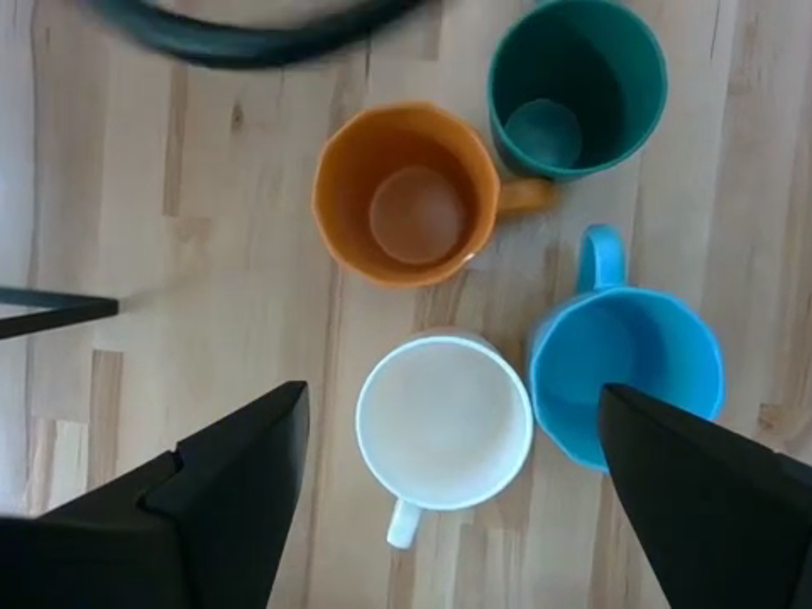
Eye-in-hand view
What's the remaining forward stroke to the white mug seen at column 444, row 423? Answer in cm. approximately 17.1 cm
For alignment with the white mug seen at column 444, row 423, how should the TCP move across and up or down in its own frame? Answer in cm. 1.1 cm right, 11.0 cm down
